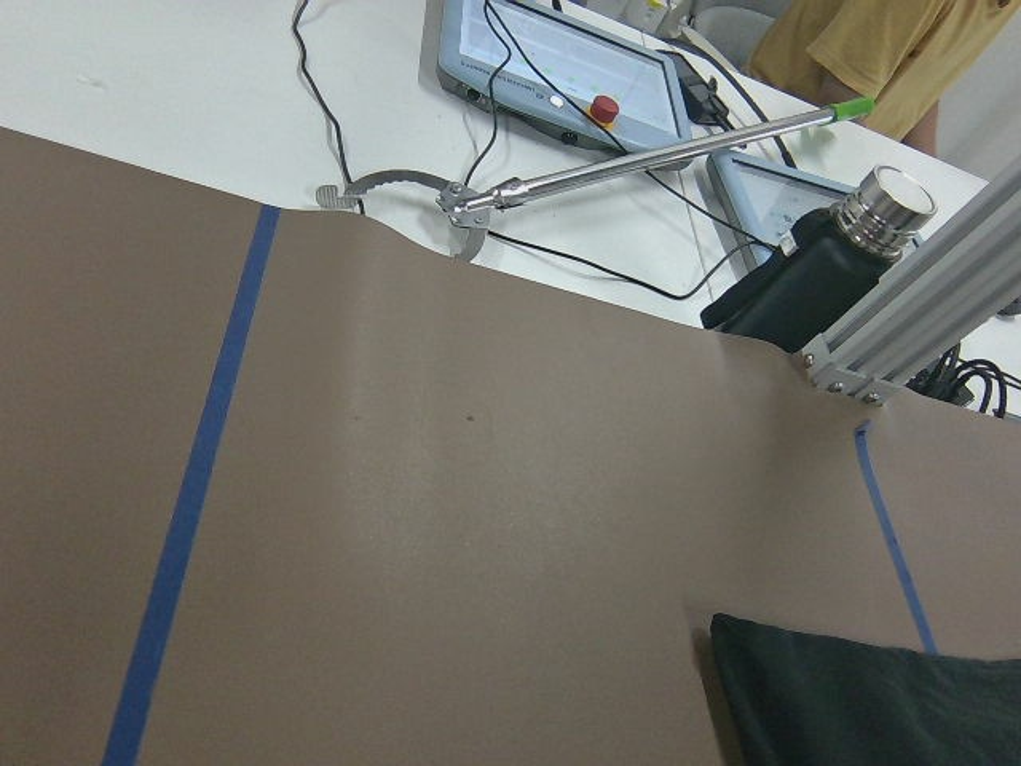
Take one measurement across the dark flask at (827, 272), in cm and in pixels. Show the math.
Physical size ≈ 6.4 cm
Edge pixels: (790, 232), (856, 302)
Size in pixels = √((856 − 790)² + (302 − 232)²) = 96 px
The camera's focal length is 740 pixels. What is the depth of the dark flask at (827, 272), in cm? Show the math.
Distance = focal length × physical size / size in pixels = 740 × 6.4 / 96 = 49.3 cm
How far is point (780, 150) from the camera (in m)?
0.955
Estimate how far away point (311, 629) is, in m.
0.293
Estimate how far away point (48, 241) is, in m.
0.348
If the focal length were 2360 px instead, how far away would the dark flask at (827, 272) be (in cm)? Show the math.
Distance = focal length × physical size / size in pixels = 2360 × 6.4 / 96 = 157.3 cm
